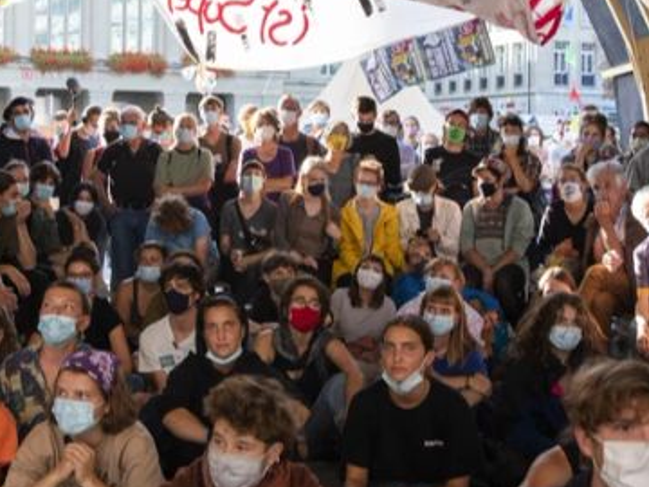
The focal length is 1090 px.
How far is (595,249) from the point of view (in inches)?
324

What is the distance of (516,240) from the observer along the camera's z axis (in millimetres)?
8533

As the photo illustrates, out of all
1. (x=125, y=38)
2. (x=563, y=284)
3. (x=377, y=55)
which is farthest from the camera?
(x=125, y=38)

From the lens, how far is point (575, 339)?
5.85 metres

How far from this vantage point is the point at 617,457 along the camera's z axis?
2639 mm

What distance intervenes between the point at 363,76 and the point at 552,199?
979 cm

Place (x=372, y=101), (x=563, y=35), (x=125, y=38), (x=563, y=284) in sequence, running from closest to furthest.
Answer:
(x=563, y=284) < (x=372, y=101) < (x=125, y=38) < (x=563, y=35)

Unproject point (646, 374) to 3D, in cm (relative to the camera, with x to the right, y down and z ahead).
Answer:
(80, 32, 278)

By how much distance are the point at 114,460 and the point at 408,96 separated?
15.0 meters

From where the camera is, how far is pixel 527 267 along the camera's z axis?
8.64 metres

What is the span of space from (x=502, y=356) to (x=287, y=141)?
334 cm

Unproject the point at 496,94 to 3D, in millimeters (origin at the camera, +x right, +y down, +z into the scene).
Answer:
(8100, -7038, 51167)

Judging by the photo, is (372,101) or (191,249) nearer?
(191,249)

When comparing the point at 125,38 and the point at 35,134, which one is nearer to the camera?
the point at 35,134

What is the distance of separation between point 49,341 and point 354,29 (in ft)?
22.0

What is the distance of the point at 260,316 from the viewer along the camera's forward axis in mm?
6842

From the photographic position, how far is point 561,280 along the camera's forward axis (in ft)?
21.0

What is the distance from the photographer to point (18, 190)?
8.08 m

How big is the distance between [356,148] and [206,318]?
14.3 feet

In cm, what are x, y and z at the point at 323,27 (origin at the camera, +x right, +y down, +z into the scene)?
(-1, -222, 1106)

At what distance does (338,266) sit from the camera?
8.11 meters

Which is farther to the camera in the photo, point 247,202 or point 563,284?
point 247,202

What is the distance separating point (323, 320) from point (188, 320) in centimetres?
83
